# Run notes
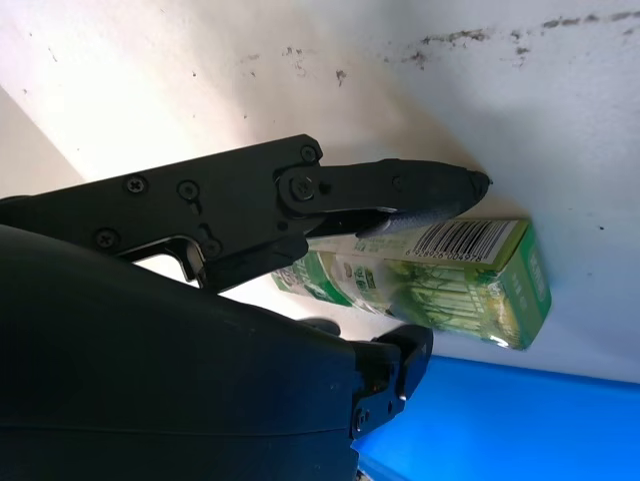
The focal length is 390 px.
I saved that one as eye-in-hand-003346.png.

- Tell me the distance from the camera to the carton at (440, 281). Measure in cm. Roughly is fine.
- 13 centimeters
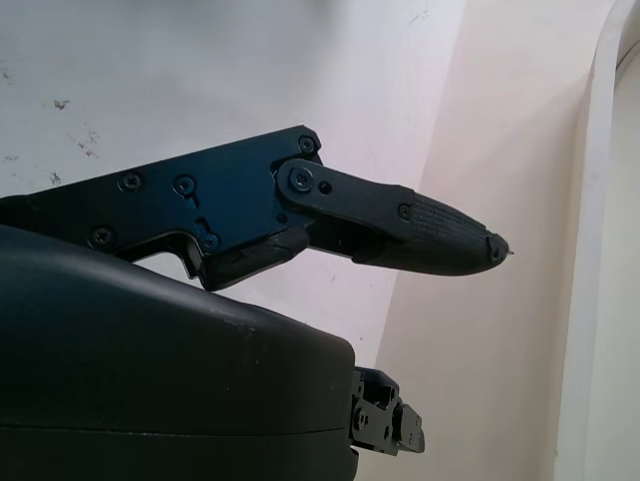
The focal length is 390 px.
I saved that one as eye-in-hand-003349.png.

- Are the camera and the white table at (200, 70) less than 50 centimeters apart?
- yes
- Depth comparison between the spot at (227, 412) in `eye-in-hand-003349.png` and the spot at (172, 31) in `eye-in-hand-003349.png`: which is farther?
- the spot at (172, 31) in `eye-in-hand-003349.png`
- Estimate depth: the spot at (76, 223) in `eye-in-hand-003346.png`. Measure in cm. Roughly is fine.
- 7 centimeters
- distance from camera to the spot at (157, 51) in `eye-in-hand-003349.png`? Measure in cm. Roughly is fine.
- 20 centimeters
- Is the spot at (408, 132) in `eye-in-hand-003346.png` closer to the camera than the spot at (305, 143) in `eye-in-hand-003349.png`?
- no
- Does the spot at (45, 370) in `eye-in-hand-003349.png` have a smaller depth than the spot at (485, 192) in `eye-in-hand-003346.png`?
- yes
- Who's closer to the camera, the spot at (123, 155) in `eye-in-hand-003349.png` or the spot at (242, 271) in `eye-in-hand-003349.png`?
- the spot at (242, 271) in `eye-in-hand-003349.png`
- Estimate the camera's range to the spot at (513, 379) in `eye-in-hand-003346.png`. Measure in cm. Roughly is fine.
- 19 centimeters
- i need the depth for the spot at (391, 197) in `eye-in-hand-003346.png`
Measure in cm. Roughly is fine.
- 9 centimeters
